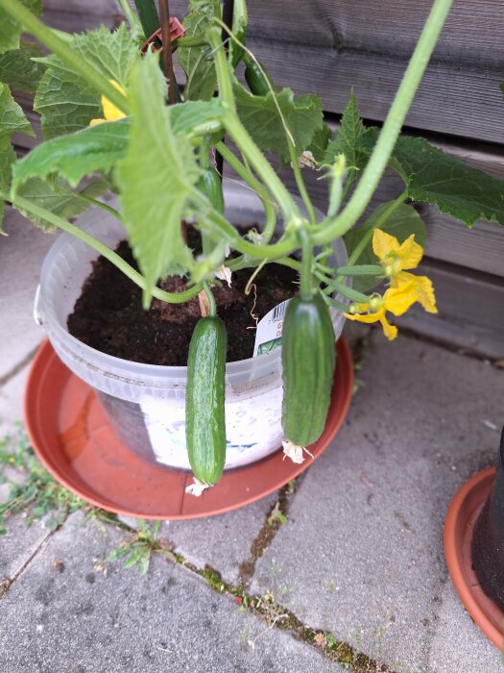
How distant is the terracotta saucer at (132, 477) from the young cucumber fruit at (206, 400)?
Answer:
Somewhere around 9.7 inches.
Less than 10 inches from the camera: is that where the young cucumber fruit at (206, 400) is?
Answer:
Nope
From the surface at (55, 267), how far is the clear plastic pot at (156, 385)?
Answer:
Roughly 6.6 inches in a straight line.
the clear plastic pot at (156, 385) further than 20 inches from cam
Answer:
Yep
